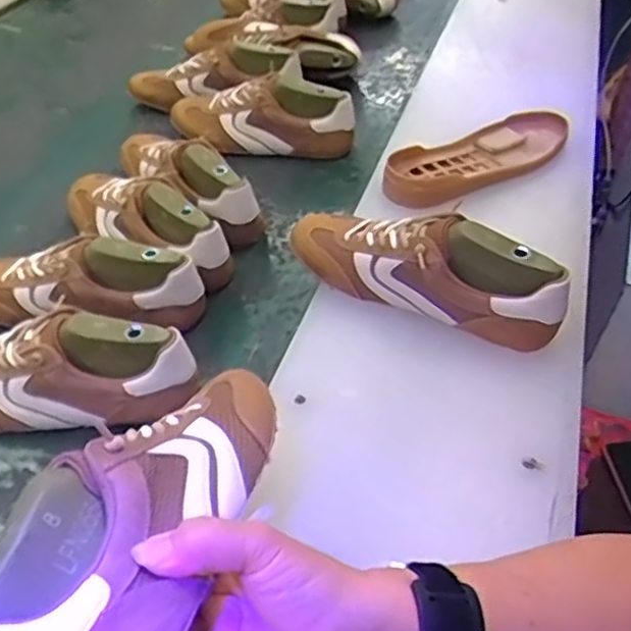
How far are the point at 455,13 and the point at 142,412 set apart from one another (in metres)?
0.97

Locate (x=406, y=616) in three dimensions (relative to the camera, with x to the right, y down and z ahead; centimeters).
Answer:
(4.3, 14.4, 32.5)

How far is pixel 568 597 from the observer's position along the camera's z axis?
0.36 m

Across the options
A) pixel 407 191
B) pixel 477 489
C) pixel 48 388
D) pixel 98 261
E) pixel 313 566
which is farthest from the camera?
pixel 407 191

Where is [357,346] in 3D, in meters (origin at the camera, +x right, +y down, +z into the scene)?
(0.037, 0.027, 0.597)

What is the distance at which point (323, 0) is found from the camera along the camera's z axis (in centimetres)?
122.5

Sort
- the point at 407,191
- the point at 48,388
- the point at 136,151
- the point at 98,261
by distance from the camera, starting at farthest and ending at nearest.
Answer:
the point at 136,151
the point at 407,191
the point at 98,261
the point at 48,388

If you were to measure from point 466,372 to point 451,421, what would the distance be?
0.06 meters

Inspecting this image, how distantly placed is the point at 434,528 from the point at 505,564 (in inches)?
4.19

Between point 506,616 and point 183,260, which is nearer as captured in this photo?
point 506,616

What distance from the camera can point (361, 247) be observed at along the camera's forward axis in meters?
0.61

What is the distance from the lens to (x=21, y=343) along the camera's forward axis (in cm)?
59.0

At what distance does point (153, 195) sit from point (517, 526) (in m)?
0.49

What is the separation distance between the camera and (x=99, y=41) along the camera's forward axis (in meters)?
1.37

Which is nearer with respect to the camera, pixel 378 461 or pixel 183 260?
pixel 378 461

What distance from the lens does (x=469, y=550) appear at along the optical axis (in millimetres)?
463

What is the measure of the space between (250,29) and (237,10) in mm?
317

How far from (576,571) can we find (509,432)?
159 millimetres

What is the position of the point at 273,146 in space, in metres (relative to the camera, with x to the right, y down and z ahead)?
(-0.057, -0.232, 0.924)

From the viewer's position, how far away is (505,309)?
553 millimetres

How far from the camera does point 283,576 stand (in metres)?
0.32

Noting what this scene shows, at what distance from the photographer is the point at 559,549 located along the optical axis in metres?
0.39

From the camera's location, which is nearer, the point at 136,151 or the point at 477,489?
the point at 477,489
